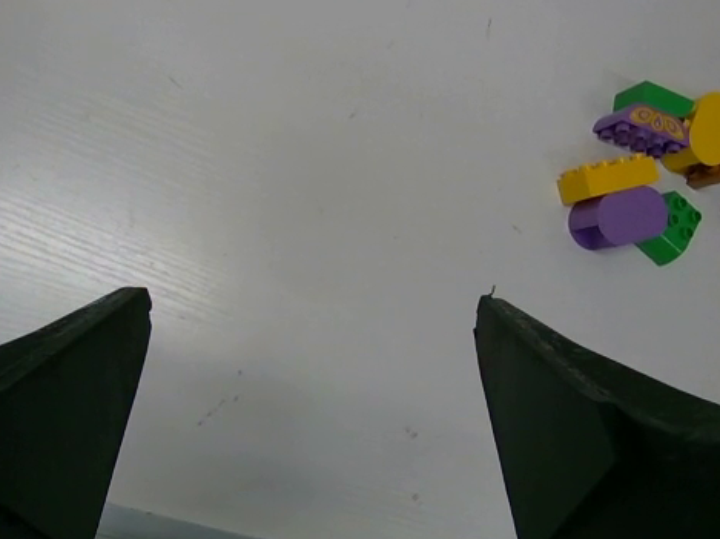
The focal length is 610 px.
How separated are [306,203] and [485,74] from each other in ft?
0.557

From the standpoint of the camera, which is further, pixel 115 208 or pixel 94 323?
pixel 115 208

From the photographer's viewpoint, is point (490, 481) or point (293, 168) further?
point (490, 481)

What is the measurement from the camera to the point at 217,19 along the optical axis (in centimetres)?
37.4

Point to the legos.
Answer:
(619,215)

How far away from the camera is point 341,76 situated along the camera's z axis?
1.309 feet

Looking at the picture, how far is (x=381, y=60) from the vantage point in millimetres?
410

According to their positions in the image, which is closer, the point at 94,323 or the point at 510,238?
the point at 94,323

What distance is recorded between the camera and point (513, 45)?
1.468ft

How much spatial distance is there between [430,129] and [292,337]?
0.563 feet

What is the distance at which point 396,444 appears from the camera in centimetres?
39.0

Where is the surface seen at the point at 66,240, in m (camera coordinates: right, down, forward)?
(-0.167, -0.017, 0.335)

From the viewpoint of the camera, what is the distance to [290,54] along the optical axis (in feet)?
1.275

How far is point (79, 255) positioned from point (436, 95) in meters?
0.258

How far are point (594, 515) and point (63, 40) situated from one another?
0.371m

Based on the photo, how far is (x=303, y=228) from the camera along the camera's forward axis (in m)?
0.382

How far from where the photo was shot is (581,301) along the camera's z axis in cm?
44.7

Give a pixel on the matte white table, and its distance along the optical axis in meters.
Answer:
[226, 97], 0.372 meters

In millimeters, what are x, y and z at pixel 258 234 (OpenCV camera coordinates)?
(-63, -22, 372)
